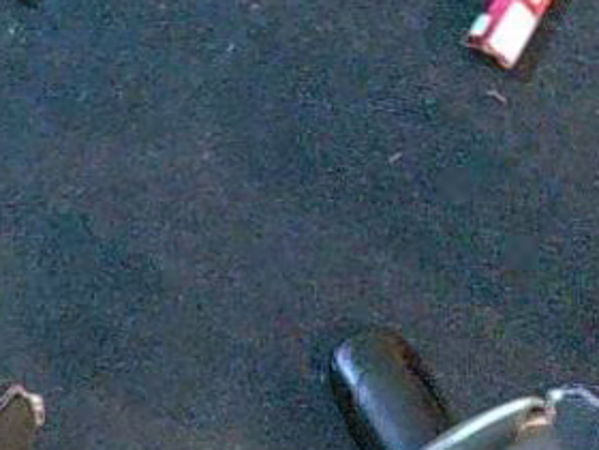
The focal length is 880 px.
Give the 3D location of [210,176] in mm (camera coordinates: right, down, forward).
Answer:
(-69, -36, 660)

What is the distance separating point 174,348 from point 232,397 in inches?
2.25

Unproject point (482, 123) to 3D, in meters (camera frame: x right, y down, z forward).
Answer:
(0.136, -0.076, 0.677)

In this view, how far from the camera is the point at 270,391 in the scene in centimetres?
64.4

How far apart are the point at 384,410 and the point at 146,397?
0.578 feet

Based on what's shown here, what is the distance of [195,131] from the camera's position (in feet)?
2.175

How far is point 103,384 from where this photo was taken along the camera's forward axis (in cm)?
63.6

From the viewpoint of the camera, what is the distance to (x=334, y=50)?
676 mm

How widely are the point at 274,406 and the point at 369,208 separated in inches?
6.48

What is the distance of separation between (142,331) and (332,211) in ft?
0.557

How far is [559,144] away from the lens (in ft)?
2.230

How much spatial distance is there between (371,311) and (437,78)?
0.184m

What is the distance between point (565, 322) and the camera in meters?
0.667

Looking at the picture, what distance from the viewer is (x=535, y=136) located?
2.228 ft

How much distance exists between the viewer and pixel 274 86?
2.200 ft

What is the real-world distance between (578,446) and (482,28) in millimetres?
579

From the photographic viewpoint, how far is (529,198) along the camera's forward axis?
0.674m

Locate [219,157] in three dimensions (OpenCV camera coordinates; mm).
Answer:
(-63, -50, 662)
